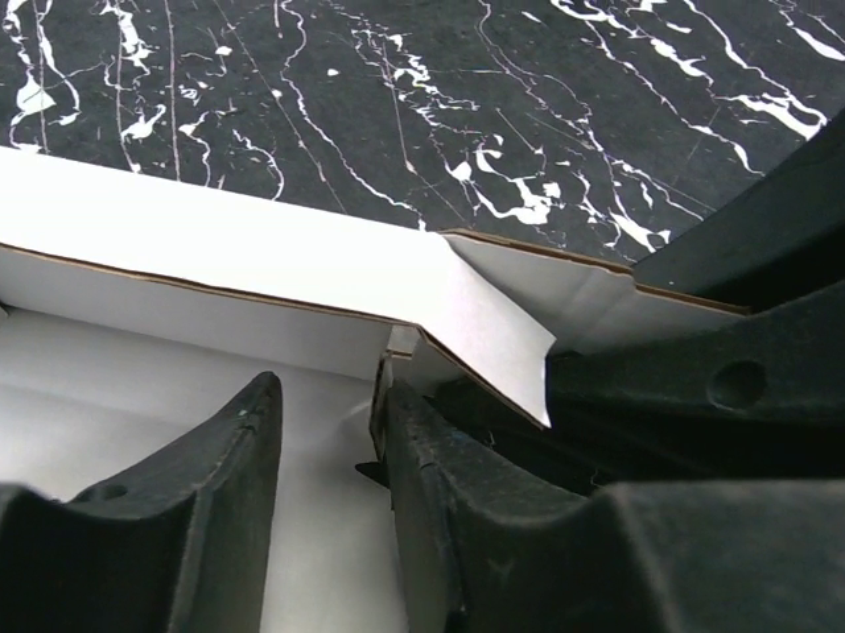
Quick check: fingertips to the box at <101, 290>, along the approach axis, how far in centimeters? Round it. Number only.
2
If the gripper were to line up with the box at <101, 290>, would it shift left or right?
left
